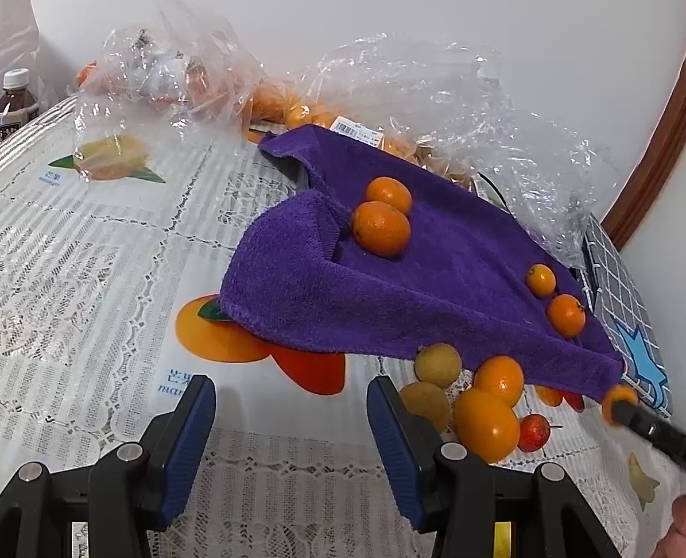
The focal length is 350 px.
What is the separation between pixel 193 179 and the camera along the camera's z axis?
227 millimetres

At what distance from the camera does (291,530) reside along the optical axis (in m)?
0.102

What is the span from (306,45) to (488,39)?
10.61 inches

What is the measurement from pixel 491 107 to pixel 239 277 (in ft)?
1.422

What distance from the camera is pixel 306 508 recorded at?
0.110m

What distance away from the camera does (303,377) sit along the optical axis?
15.3 cm

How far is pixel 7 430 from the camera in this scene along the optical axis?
0.072 metres

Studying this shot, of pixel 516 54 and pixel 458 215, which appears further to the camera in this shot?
pixel 516 54

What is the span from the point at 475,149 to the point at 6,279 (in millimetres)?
476

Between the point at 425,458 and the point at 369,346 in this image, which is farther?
the point at 369,346

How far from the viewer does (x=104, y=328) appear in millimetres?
123

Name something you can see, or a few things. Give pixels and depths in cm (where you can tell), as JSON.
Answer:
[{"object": "purple towel", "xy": [412, 285]}, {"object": "bottle", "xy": [13, 107], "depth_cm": 20.4}]

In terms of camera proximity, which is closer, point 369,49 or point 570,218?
point 369,49

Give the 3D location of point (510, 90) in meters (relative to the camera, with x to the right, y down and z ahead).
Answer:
(0.278, -0.297, 0.461)

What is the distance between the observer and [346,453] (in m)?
0.134

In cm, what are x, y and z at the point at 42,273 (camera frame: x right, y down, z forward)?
(-14.1, -0.4, 12.2)

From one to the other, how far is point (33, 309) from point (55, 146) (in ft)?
0.539

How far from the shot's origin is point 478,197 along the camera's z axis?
14.62 inches
